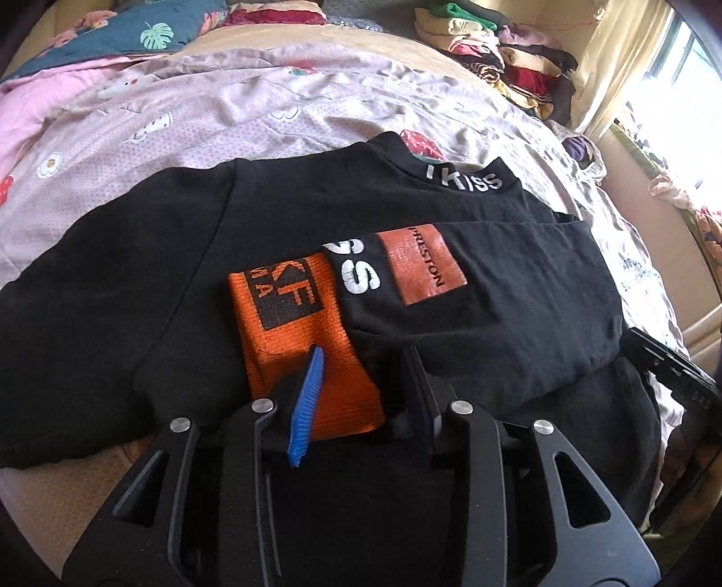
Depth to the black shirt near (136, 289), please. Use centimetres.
10.4 centimetres

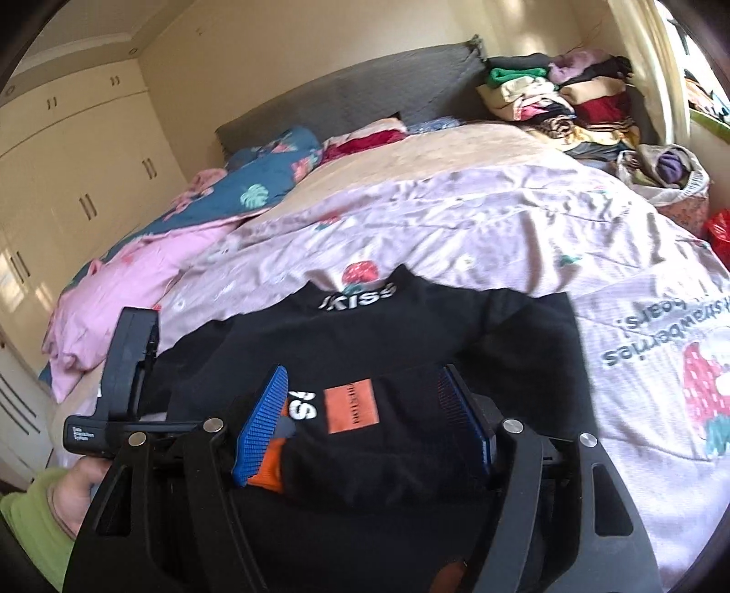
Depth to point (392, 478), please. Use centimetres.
16.5 centimetres

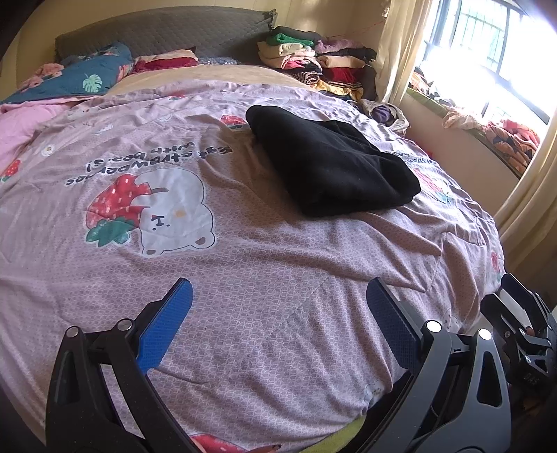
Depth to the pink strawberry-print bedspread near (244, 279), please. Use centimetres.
16.5 centimetres

